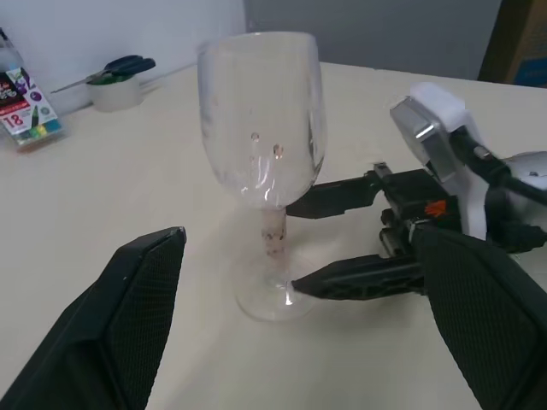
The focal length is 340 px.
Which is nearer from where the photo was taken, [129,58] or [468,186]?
[468,186]

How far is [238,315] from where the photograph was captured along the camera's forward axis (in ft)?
0.869

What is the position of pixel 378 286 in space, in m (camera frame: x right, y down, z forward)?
(0.055, 0.044, 0.183)

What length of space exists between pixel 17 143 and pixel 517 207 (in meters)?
0.597

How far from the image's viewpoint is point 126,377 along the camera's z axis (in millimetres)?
64

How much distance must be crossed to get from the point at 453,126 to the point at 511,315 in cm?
11.9

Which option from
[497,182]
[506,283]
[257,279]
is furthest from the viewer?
[257,279]

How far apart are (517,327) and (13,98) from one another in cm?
62.5

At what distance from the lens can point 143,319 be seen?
0.231ft

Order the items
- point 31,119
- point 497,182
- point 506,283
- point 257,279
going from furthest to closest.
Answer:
point 31,119
point 257,279
point 497,182
point 506,283

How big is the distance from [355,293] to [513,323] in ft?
0.410

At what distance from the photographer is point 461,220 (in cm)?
18.6

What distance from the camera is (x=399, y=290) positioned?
0.188 metres

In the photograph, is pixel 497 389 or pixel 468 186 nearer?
pixel 497 389

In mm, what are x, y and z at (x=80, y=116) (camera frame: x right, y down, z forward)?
(-347, -159, 601)

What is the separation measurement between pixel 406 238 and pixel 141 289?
0.173 meters

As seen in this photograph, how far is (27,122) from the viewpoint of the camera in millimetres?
496

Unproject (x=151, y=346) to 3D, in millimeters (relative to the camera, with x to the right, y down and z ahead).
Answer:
(-27, 31, 74)

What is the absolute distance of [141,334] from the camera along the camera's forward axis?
0.228 feet

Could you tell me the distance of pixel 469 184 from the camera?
0.559 feet

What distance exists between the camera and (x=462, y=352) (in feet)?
0.254

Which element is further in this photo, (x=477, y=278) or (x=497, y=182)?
(x=497, y=182)

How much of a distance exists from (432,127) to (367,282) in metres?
0.084
